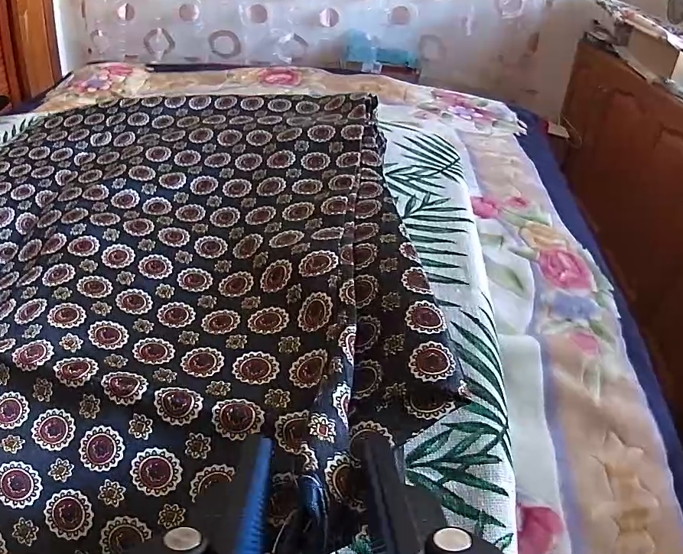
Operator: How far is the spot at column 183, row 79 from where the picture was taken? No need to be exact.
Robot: Approx. 1.3 metres
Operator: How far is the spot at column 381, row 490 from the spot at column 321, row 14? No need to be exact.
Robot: Approx. 2.2 metres
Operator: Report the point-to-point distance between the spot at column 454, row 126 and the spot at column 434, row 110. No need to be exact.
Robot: Approx. 0.1 metres
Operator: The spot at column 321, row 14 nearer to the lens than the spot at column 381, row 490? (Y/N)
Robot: N
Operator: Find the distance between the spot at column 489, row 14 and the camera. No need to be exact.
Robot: Approx. 1.8 metres
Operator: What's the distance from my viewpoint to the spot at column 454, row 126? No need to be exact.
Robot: Approx. 1.2 metres
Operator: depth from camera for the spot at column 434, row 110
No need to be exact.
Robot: Approx. 1.3 metres
